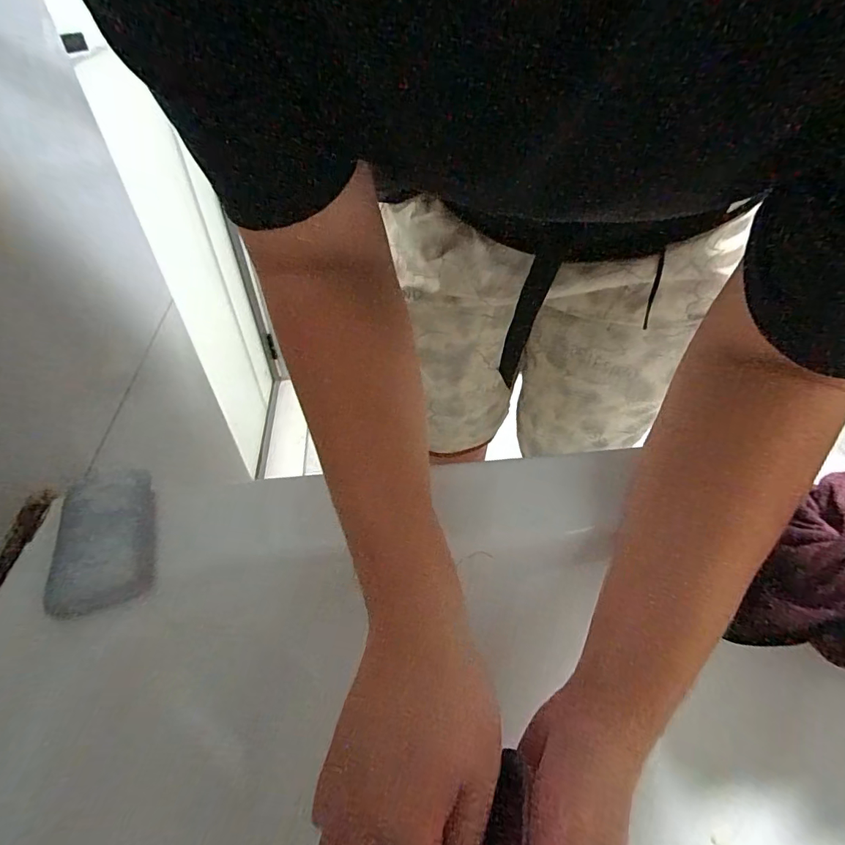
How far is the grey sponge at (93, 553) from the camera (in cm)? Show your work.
Endpoints: (100, 474), (100, 611)
Actual span ≈ 9.1 cm
Span in pixels = 611 - 474 = 137 px
Focal length ≈ 470 px
Distance from the camera = focal length × actual span / span in pixels = 470 × 9.1 / 137 = 31.2 cm
